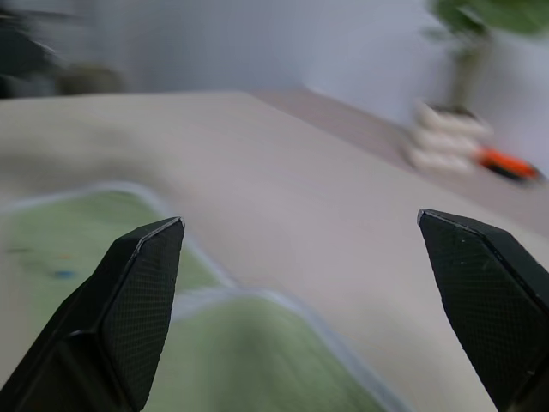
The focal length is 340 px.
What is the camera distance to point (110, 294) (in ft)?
0.20

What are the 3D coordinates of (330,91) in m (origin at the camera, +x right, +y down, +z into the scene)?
(0.137, -0.258, 0.764)

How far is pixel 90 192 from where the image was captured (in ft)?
0.99

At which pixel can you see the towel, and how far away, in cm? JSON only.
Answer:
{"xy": [256, 361], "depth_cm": 17.8}

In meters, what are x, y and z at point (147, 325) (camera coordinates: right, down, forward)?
(-0.026, 0.026, 0.072)

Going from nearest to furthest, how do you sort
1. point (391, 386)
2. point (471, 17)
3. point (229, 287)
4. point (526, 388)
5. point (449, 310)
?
point (526, 388)
point (449, 310)
point (391, 386)
point (229, 287)
point (471, 17)

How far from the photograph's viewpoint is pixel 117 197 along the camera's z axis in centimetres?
30.0

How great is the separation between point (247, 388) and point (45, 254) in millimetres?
163

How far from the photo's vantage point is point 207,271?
0.24 meters

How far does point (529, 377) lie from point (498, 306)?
1.2 cm

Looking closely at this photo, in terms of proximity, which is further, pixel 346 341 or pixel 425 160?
pixel 425 160

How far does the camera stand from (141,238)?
7.5cm

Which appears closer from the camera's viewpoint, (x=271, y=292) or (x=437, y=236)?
(x=437, y=236)

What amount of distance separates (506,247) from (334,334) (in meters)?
0.15

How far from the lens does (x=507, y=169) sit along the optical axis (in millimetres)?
496

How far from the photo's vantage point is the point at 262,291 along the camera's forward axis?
0.740ft

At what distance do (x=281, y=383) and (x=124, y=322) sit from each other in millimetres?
130

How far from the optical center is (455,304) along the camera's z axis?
3.23 inches
